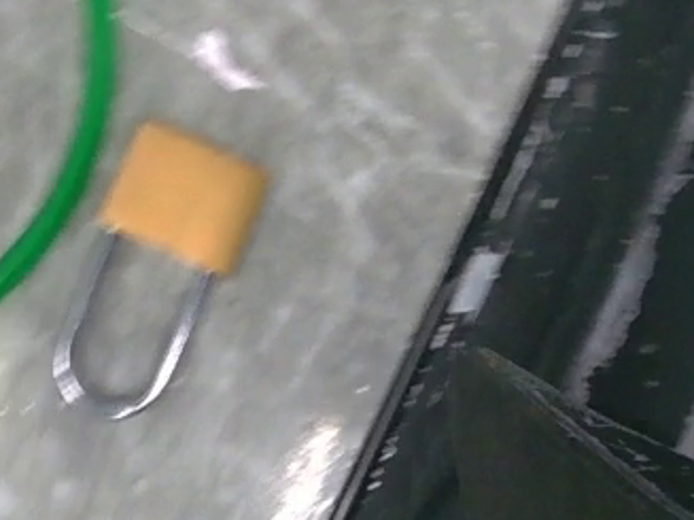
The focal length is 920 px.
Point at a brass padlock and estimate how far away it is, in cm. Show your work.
Location: (181, 202)
Endpoints: (93, 406), (211, 144)
Apparent span = √((211 − 93)² + (406 − 144)²) = 287 px
Actual span ≈ 11.4 cm
Depth = focal length × actual span ÷ apparent span = 920 × 11.4 ÷ 287 = 36.5 cm
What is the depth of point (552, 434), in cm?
10.3
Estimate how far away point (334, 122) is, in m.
0.384
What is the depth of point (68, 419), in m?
0.365
